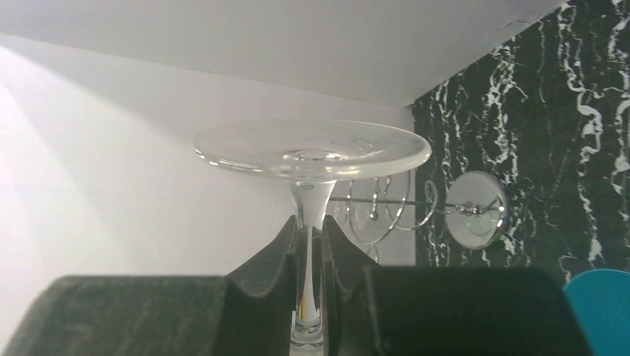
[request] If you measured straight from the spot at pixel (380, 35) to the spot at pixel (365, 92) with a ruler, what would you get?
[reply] Around 0.222 metres.
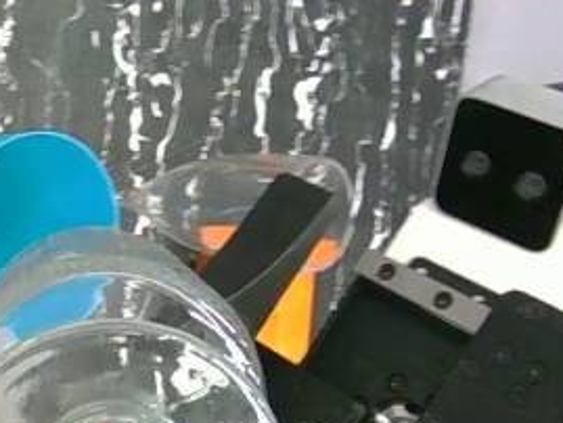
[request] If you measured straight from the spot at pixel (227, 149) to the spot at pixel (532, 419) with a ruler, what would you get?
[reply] Around 0.466 metres.
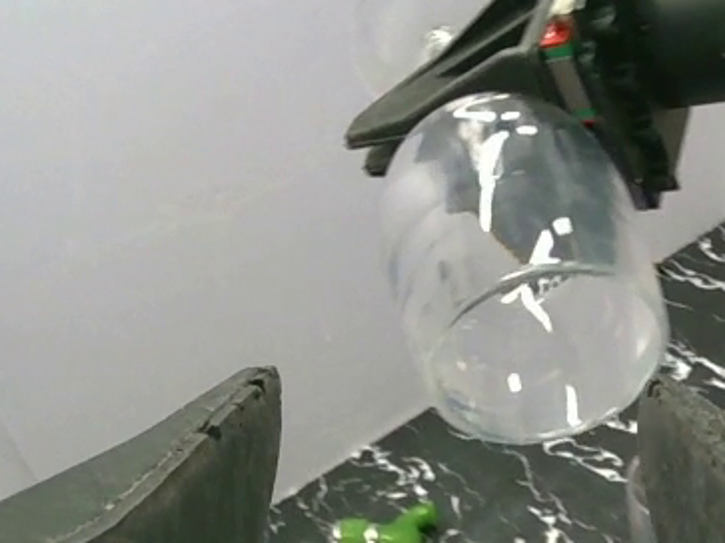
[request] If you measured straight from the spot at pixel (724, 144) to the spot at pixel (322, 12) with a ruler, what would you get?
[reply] Around 0.514 metres.
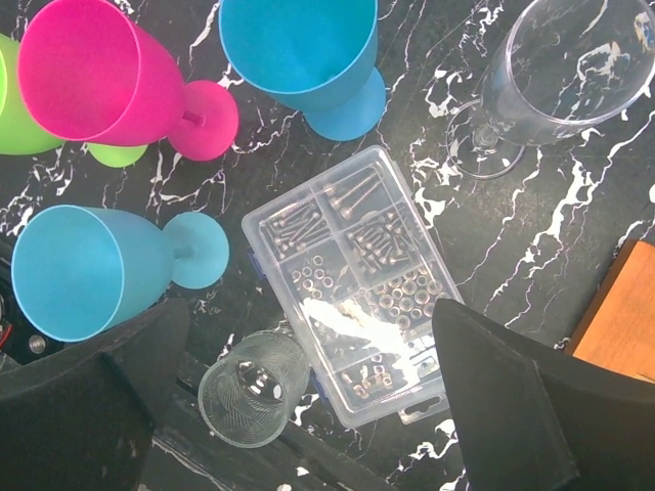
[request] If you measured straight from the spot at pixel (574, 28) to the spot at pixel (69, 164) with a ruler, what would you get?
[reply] Around 0.449 metres.
